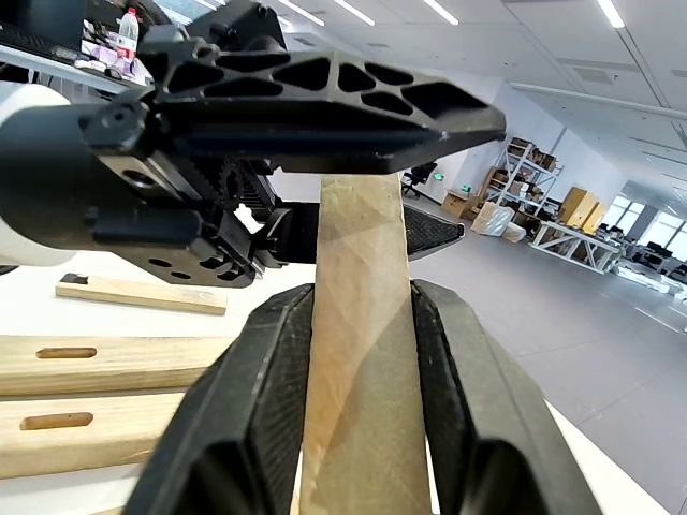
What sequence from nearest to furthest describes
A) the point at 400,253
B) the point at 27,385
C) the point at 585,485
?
the point at 585,485
the point at 400,253
the point at 27,385

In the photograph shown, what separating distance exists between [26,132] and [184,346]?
18.3cm

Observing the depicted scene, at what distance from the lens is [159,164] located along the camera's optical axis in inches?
3.60

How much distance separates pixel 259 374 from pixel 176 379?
223mm

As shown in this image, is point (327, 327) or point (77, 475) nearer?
point (327, 327)

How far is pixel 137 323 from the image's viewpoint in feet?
0.974

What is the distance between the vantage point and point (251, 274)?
15.0cm

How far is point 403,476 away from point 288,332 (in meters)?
0.042

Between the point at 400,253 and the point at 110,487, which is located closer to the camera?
the point at 400,253

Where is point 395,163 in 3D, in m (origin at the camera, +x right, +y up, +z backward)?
(0.010, 0.028, -0.083)

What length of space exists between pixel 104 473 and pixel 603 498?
1.324 ft

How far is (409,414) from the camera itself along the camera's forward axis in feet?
0.258

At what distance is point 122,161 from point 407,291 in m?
0.086

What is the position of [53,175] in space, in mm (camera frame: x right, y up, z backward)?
(-103, 33, -110)

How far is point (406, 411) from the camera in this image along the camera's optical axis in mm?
79

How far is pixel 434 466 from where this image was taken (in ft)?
0.238

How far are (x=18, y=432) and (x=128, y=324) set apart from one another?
0.437 feet

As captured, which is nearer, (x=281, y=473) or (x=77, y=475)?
(x=281, y=473)

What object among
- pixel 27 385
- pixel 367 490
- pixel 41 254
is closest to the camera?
pixel 367 490

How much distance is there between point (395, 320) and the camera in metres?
0.089

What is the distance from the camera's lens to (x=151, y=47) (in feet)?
0.307

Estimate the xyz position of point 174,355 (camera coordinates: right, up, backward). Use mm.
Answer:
(-138, -62, -247)

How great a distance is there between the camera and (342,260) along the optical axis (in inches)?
3.89
